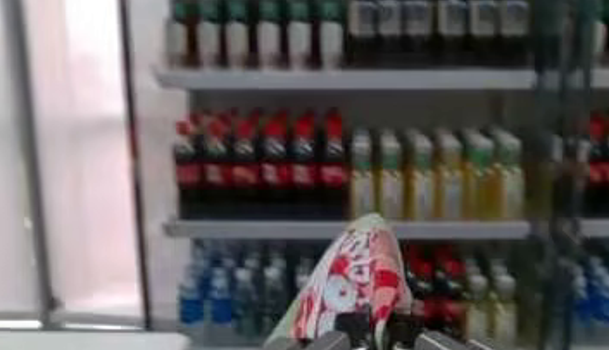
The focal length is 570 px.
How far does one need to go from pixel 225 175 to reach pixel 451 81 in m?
0.586

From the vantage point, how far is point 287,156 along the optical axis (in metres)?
1.390

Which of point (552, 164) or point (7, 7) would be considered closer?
point (552, 164)

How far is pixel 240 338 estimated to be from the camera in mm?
1458

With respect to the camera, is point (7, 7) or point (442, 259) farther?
point (7, 7)

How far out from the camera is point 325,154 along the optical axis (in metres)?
1.381

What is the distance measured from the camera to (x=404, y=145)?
1.416 meters

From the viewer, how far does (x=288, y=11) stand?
1.352m

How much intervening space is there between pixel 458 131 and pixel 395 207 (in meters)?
0.288

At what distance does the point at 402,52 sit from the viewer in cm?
135.6

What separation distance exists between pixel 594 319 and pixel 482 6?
84.1 cm

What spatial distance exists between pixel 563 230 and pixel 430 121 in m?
0.523

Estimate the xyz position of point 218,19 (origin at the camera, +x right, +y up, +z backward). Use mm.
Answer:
(-203, 369, -1366)

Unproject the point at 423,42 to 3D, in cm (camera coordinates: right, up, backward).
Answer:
(28.7, 31.8, -134.3)

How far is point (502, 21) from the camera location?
130.9cm

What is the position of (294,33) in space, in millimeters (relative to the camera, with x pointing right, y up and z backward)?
(-23, 334, -1346)

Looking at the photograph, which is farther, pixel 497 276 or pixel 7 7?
pixel 7 7

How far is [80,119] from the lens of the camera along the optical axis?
6.950 feet

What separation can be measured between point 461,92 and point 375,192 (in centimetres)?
45.6

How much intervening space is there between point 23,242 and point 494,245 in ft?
5.582

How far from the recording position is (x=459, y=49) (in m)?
1.350
